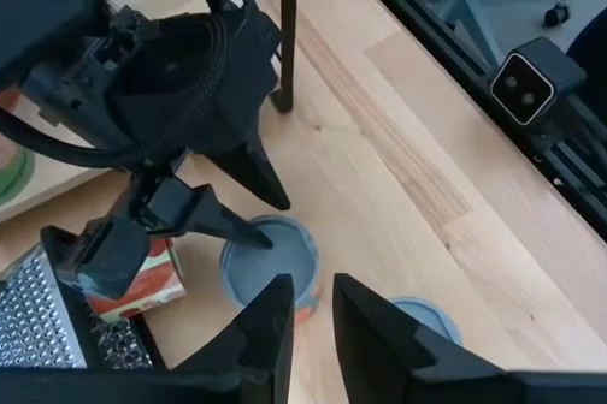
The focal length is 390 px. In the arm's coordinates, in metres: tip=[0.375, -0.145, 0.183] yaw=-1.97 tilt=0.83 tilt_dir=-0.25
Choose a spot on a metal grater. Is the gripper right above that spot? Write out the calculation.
Metal grater: pixel (10, 330)
Where the gripper would land: (333, 363)
Offset right in the picture: about -0.199 m
Offset up in the picture: about 0.016 m
Picture right, in the arm's axes = (cos(yaw), sin(yaw)) = (cos(-1.97), sin(-1.97)) = (-0.389, -0.921)
Picture up, in the arm's axes = (-sin(yaw), cos(yaw)) = (0.921, -0.389)
Move = offset right * picture right + offset up * picture up = -0.199 * (-0.389, -0.921) + 0.016 * (0.921, -0.389) = (0.092, 0.177) m
Goal = tip + move = (0.375, -0.145) + (0.092, 0.177) = (0.467, 0.032) m
Distance to move = sqrt(0.092^2 + 0.177^2) = 0.199 m
Lined up (within 0.02 m)? 0.199 >= 0.02, so no
